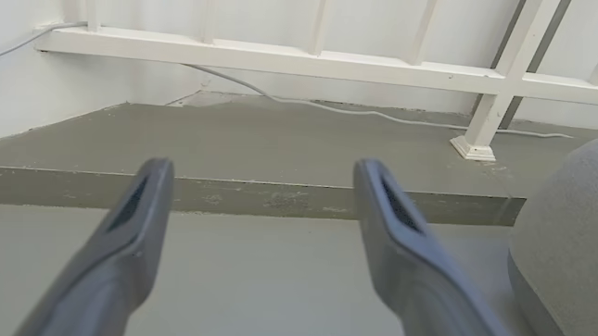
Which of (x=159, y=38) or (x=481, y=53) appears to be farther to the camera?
(x=481, y=53)

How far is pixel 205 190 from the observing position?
742 mm

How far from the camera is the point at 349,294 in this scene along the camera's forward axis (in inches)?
27.52

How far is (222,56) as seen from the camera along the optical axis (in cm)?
74.6

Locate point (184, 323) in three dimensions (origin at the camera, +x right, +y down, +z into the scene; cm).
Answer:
(-15.3, 20.7, 59.6)

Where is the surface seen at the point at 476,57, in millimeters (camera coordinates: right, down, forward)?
(393, -248, 1051)

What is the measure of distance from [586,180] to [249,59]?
50.6 cm

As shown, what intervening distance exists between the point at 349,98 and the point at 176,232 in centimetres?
52.8

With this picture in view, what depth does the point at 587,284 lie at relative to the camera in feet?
1.84

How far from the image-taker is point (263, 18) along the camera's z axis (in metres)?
0.95

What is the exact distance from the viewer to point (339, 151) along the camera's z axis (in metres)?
0.89

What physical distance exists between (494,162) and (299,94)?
429mm

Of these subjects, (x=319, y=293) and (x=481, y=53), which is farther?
(x=481, y=53)

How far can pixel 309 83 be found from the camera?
101.2 centimetres

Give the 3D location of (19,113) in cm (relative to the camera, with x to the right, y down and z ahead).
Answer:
(-46.3, -9.0, 70.2)

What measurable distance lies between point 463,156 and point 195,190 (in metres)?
0.56

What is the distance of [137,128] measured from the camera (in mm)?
813

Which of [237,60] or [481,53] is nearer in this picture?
[237,60]

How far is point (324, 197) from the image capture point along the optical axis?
797 millimetres

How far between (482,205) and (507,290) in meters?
0.17

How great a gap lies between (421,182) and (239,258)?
0.37 meters
